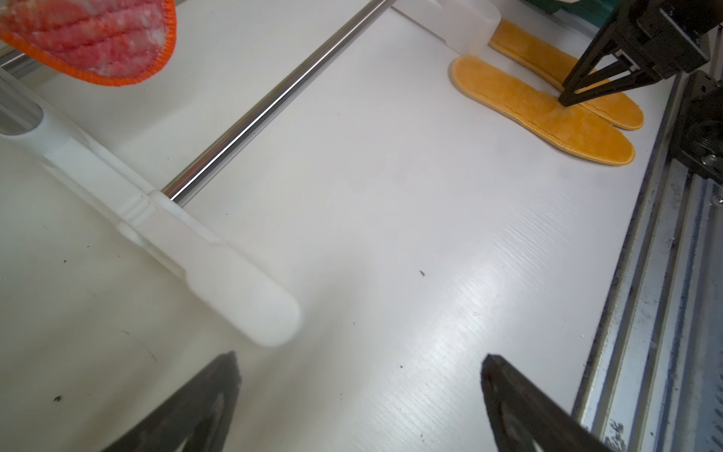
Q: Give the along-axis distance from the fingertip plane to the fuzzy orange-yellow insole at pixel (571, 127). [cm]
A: 25.3
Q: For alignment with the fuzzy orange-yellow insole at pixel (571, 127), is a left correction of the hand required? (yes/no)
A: No
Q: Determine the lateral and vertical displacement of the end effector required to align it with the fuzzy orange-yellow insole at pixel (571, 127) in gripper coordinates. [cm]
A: right by 25.0; up by 4.9
